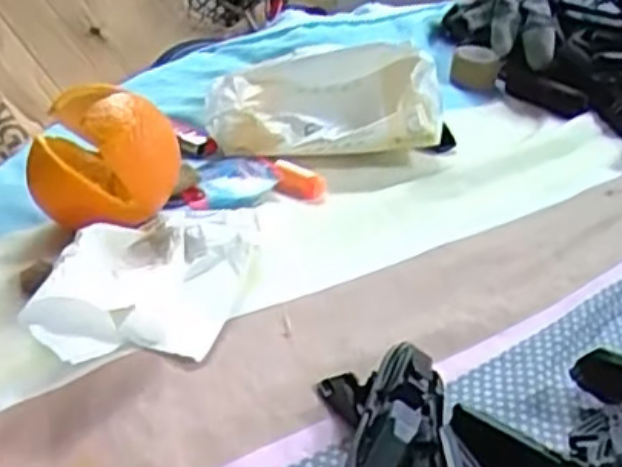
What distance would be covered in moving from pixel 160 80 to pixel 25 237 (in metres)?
0.281

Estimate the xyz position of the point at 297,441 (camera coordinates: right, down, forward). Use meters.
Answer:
(-0.005, 0.082, 0.343)

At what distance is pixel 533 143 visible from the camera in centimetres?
60.8

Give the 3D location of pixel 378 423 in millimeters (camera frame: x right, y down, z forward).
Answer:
(25, 71, 325)

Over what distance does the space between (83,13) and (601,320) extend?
1.955 metres

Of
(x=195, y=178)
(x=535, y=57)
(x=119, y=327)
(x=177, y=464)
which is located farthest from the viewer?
(x=535, y=57)

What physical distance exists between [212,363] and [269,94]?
0.267 meters

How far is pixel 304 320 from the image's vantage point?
1.351ft

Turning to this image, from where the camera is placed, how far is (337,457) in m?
0.337

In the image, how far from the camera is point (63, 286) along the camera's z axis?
356mm

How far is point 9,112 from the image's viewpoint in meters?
2.044

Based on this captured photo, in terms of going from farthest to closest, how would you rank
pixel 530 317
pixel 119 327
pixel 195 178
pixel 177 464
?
1. pixel 195 178
2. pixel 530 317
3. pixel 119 327
4. pixel 177 464

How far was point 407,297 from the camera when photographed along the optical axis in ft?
1.416

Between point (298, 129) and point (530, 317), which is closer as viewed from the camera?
point (530, 317)

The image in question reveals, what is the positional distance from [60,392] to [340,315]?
136 mm

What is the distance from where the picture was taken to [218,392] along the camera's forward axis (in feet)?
1.175

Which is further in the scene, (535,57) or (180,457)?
(535,57)

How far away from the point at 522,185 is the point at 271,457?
284 millimetres

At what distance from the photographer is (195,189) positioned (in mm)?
517

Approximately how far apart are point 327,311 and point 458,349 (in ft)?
0.213

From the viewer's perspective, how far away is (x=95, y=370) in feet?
1.177

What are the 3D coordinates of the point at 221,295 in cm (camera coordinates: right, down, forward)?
(-4.2, 2.9, 40.9)

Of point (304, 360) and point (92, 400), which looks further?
point (304, 360)
